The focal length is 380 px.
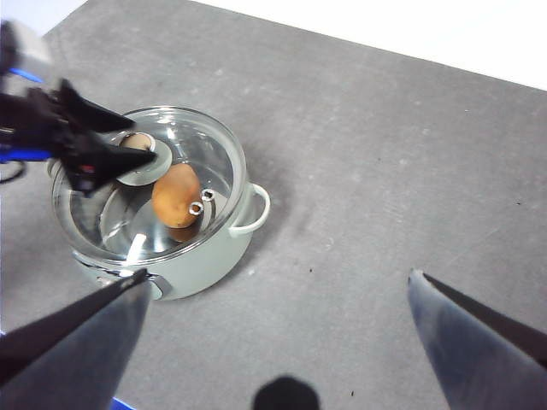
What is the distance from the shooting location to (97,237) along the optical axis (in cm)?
50.6

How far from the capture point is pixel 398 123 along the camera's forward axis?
697 millimetres

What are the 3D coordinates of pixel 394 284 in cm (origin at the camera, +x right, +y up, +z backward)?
(15.9, -11.3, -53.9)

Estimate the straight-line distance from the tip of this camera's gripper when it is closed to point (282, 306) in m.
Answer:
0.411

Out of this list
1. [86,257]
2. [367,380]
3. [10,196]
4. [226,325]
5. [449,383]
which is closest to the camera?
[449,383]

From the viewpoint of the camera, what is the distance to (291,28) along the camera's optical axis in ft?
2.819

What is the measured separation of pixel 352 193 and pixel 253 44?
16.75 inches

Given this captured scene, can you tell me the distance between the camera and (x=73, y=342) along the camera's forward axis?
8.7 centimetres

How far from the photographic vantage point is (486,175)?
63.0 centimetres

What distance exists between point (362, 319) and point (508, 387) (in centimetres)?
45.0

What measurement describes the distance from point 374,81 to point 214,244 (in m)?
0.495

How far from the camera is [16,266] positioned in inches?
22.23

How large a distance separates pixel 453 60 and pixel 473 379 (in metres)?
0.802

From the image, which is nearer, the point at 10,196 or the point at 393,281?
the point at 393,281

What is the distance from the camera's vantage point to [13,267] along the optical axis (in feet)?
1.850

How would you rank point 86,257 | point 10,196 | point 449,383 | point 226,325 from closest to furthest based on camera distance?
point 449,383, point 86,257, point 226,325, point 10,196

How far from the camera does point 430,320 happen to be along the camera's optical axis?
115mm

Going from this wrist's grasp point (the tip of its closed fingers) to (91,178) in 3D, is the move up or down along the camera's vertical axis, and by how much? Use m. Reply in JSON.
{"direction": "up", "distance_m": 0.052}

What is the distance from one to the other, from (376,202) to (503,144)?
255 millimetres

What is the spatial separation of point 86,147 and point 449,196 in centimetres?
51.4

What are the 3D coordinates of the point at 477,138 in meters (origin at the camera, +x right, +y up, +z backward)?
(0.342, 0.113, -0.672)

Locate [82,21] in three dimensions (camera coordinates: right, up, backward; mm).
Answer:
(-456, 421, -892)

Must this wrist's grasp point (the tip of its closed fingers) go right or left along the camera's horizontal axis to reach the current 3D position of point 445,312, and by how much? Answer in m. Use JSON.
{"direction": "right", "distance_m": 0.046}

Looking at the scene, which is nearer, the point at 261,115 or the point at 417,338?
the point at 417,338

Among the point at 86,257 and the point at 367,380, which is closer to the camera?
the point at 86,257

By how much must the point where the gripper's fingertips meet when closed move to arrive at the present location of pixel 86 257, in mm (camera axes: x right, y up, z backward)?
(-217, -35, -302)

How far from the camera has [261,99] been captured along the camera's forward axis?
74.0cm
